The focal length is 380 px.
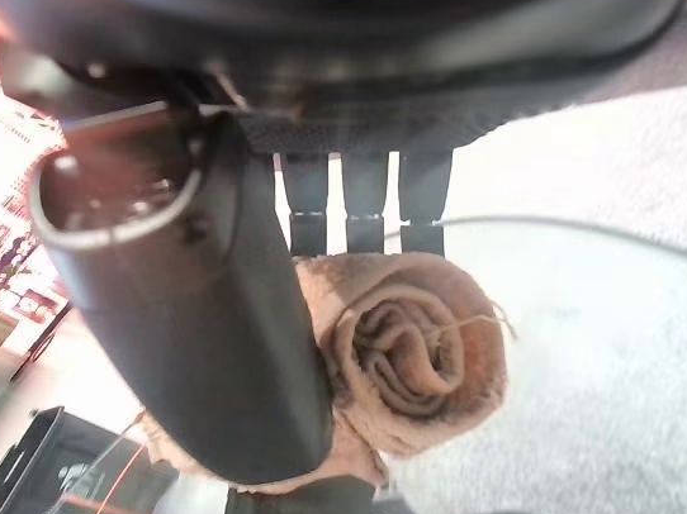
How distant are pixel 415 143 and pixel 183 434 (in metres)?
0.08

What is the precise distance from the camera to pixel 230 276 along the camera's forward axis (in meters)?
0.06

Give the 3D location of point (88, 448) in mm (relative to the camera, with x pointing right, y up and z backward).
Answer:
(-558, -418, -815)

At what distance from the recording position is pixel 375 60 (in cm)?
4.9

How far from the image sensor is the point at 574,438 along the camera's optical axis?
0.45m

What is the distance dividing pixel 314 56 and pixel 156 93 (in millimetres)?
22

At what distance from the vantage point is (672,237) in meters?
0.51

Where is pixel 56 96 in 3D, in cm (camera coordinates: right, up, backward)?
(-3.8, 2.1, -4.9)

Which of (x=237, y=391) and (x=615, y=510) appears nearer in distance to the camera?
(x=237, y=391)

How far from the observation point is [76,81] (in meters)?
0.05

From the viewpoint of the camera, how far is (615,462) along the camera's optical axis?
0.41 metres

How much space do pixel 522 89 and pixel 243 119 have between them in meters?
0.04

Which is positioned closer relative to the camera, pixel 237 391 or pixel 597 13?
pixel 597 13

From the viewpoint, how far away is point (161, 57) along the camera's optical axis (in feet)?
0.16

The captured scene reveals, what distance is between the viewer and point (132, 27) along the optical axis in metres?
0.04

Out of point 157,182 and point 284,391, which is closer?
point 157,182

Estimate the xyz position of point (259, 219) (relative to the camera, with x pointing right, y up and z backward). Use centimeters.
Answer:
(-1.5, 0.7, -6.7)

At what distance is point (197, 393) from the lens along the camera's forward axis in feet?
0.25

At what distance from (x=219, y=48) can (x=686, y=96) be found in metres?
0.82

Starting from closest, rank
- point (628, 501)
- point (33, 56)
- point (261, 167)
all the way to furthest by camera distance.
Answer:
point (33, 56) → point (261, 167) → point (628, 501)

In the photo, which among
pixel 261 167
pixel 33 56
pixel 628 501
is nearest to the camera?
pixel 33 56

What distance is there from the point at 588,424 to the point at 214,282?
52.0 centimetres
